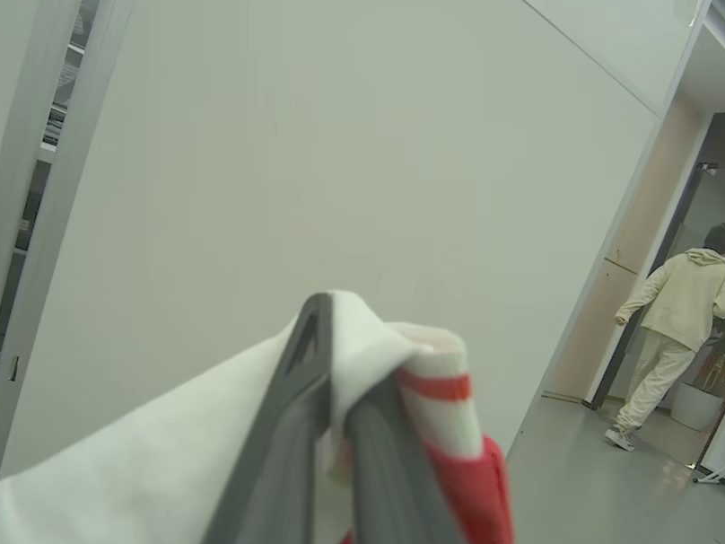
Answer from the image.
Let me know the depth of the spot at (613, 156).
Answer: 102.3cm
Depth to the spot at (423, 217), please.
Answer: 80.1cm
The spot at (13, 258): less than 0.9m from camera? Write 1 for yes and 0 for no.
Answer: 1
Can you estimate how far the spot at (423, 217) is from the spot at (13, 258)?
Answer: 62.6cm
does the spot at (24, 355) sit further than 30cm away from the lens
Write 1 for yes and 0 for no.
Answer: 1
